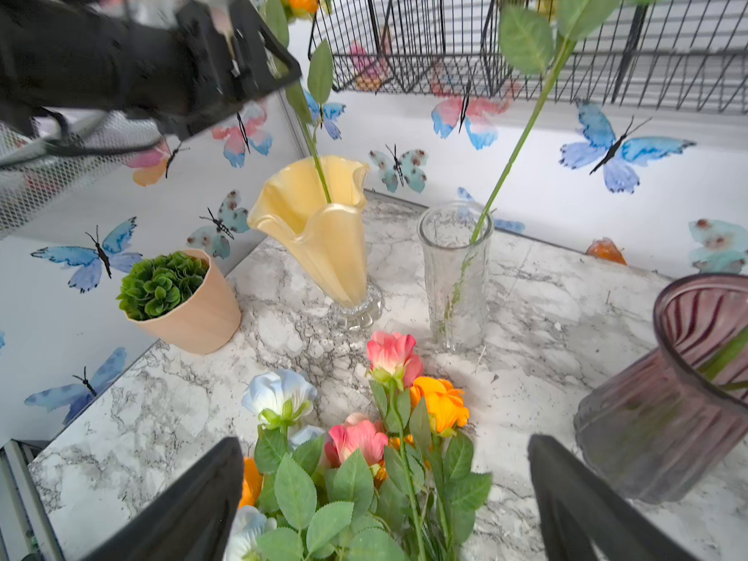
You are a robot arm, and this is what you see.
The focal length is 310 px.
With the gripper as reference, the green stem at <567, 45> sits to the right.
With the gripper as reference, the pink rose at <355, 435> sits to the left.
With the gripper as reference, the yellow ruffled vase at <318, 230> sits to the left.
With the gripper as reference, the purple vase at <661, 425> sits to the right.
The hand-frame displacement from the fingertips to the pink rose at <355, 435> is 1.0 inches left, 7.5 inches down and 6.2 inches forward.
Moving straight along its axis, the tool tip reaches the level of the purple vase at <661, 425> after 4.3 inches.
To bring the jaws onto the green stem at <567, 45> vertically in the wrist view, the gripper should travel 5.0 inches up.
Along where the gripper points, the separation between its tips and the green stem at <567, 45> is 8.2 inches.
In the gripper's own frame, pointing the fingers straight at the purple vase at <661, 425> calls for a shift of 8.6 inches right and 4.6 inches down.
